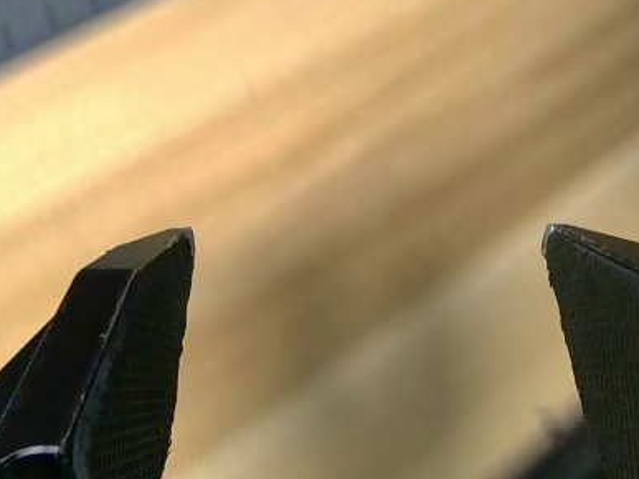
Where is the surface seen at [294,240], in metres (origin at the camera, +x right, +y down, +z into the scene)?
(-0.009, 0.000, 0.236)

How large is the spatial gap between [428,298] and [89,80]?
0.209 m

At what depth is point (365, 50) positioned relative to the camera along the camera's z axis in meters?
0.297

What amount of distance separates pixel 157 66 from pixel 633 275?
0.911ft

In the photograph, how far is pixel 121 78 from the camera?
0.314 meters

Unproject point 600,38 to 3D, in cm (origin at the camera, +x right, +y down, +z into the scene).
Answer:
(12.2, -8.8, 27.8)

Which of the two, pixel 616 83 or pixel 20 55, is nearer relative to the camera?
pixel 616 83

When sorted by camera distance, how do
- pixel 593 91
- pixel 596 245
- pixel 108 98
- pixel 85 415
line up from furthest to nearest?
pixel 108 98 → pixel 593 91 → pixel 596 245 → pixel 85 415

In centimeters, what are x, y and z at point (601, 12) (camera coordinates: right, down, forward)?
(12.8, -10.3, 28.8)

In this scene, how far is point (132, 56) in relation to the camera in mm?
324

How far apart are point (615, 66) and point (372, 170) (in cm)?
11.3

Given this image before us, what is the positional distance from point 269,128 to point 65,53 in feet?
0.465

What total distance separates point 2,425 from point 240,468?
131mm

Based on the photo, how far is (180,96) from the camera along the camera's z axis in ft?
0.975

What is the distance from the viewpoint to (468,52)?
0.936 ft

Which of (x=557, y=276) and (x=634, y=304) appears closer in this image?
(x=634, y=304)

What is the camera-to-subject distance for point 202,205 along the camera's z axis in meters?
0.253

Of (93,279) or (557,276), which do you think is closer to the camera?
(93,279)

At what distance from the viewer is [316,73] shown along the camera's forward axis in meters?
0.292

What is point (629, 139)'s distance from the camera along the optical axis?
243 mm

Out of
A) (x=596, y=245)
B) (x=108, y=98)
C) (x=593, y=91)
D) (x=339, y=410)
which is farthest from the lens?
(x=108, y=98)

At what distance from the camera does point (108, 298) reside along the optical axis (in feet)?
0.248
